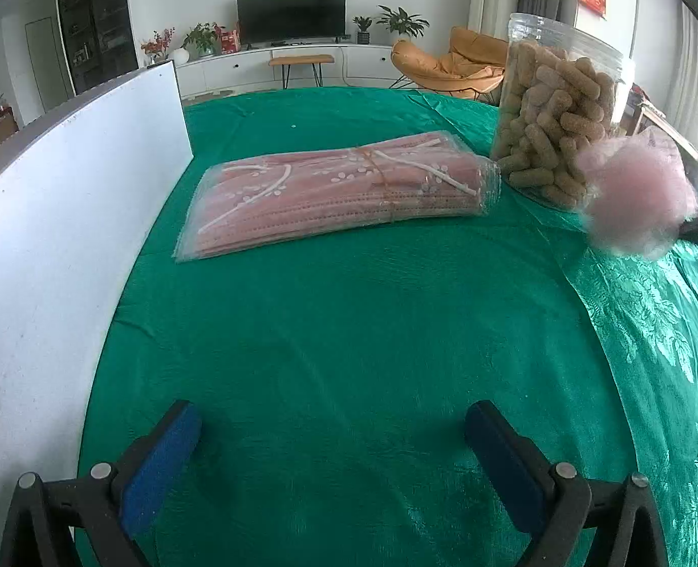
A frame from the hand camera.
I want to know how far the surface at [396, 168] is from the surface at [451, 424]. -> The actual distance between the surface at [396, 168] and the surface at [451, 424] is close to 0.148 metres.
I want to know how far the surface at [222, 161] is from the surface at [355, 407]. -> The actual distance between the surface at [222, 161] and the surface at [355, 407] is close to 0.226 metres.
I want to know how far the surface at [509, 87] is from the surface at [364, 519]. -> The actual distance between the surface at [509, 87] and the surface at [364, 519] is close to 0.302 metres.
